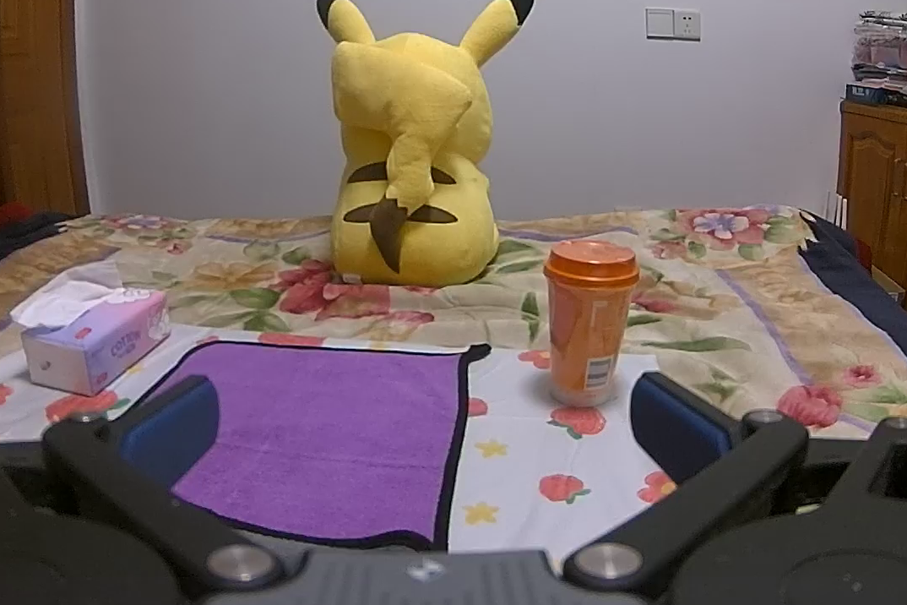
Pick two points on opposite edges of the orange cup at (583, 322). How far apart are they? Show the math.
Real size ≈ 6.6 cm
Endpoints: (549, 314), (624, 332)
Apparent size = √((624 − 549)² + (332 − 314)²) = 77 px
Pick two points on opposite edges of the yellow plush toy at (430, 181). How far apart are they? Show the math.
Real size ≈ 35.7 cm
Endpoints: (426, 36), (434, 286)
Apparent size = √((434 − 426)² + (286 − 36)²) = 250 px
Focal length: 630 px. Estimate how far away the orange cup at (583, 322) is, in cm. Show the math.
Depth = focal length × real size ÷ apparent size = 630 × 6.6 ÷ 77 = 54.0 cm
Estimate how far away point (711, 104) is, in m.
1.732
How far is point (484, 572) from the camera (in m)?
0.055
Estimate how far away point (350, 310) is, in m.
0.803
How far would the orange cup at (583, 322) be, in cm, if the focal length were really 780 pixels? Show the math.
Depth = focal length × real size ÷ apparent size = 780 × 6.6 ÷ 77 = 66.9 cm
